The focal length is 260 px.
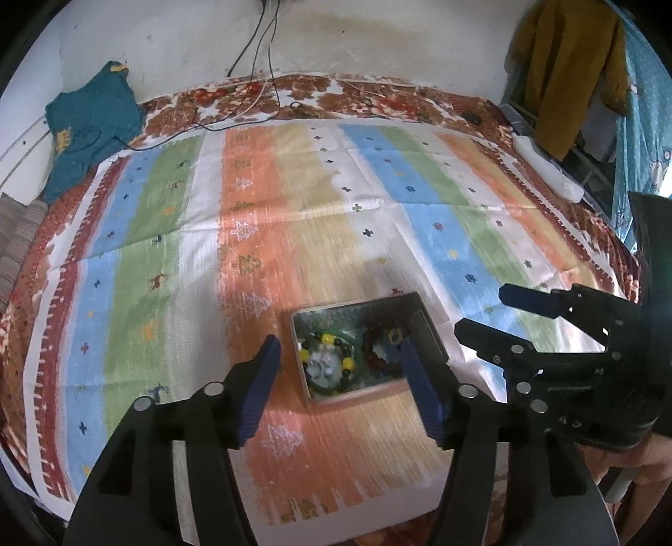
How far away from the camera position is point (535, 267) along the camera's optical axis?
43.6 cm

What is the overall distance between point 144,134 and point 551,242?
1.231m

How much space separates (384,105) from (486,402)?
0.988m

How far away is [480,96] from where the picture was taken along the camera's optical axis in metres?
0.927

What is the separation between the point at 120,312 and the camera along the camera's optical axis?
26.1 centimetres

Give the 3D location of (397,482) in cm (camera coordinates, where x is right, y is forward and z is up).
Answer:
(5.4, 18.6, -19.7)

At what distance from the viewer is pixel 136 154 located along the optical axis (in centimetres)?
48.9

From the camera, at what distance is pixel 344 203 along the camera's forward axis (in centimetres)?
43.9

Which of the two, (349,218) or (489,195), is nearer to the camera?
(349,218)

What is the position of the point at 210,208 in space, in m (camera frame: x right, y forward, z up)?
(-0.225, 0.395, 0.118)

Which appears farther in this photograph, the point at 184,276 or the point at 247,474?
the point at 184,276

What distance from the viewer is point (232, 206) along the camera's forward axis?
0.407m

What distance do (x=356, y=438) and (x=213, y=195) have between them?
1.463 ft

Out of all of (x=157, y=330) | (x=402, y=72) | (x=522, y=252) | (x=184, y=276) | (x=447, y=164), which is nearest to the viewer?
(x=157, y=330)

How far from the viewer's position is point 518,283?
15.76 inches

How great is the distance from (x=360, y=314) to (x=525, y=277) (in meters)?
0.367

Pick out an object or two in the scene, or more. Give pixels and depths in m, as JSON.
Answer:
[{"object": "small open tin box", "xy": [424, 332], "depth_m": 0.265}, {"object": "striped pastel cloth", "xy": [269, 235], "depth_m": 0.380}]

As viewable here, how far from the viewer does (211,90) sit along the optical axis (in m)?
0.687
